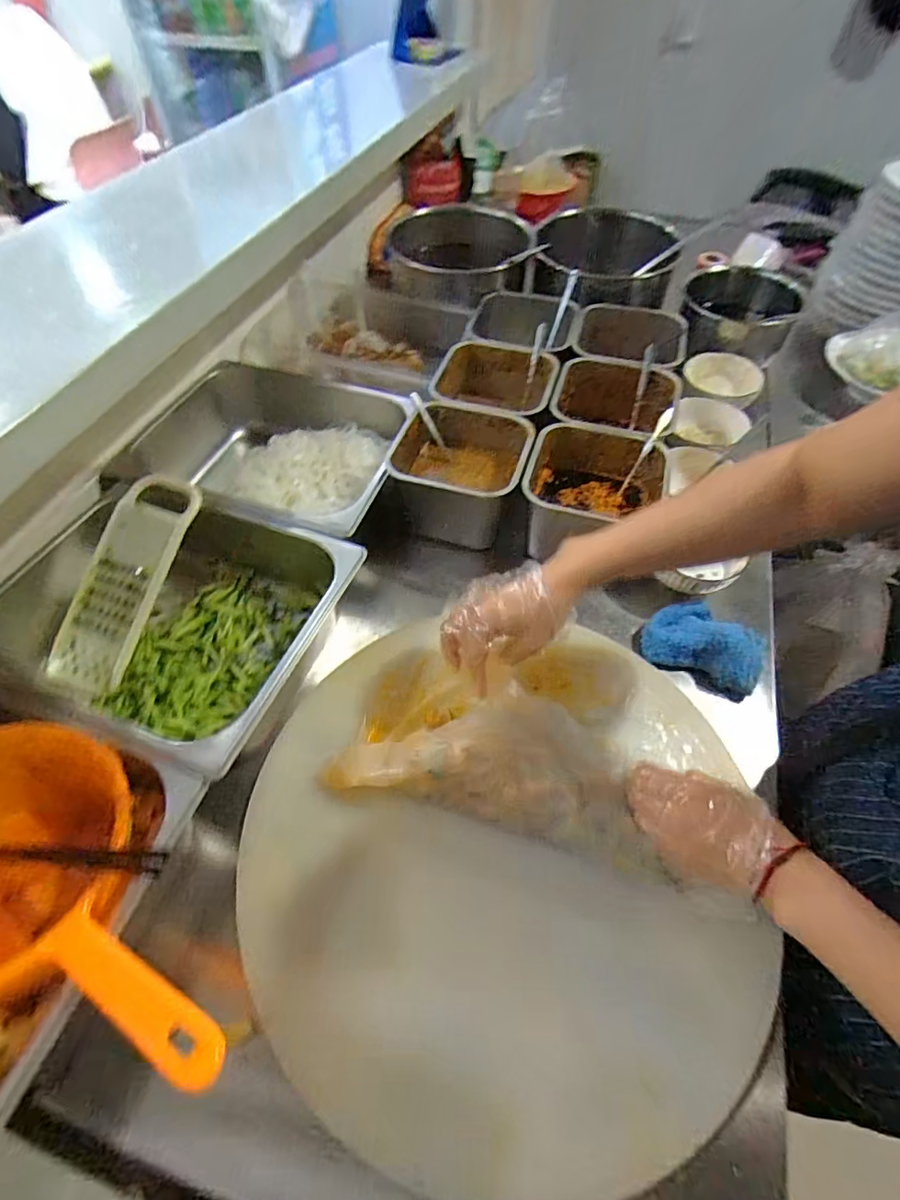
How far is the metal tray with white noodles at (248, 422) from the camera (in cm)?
72.1
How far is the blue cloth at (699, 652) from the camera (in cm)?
57.2
